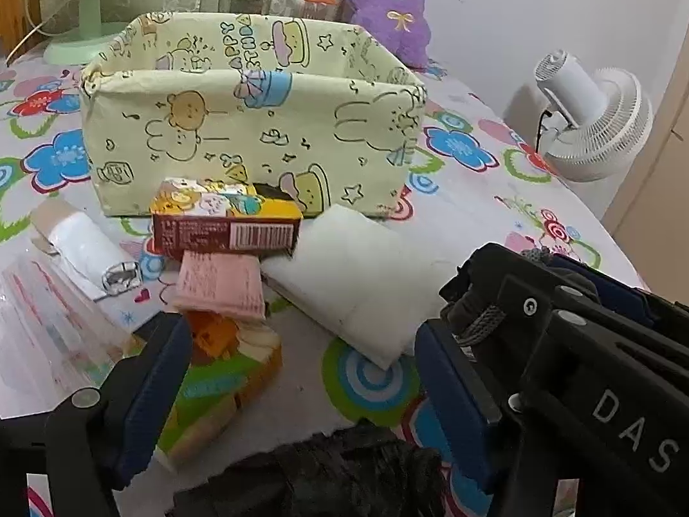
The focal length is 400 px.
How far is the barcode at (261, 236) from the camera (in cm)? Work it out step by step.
True size ≈ 3.1 cm
Opposite edges: (229, 235), (292, 237)
Size in the image = √((292 − 229)² + (237 − 235)²) = 63 px
Depth = focal length × true size ÷ size in the image = 400 × 3.1 ÷ 63 = 19.7 cm
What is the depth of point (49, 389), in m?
0.147
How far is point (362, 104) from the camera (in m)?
0.210
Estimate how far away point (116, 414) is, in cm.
6.8
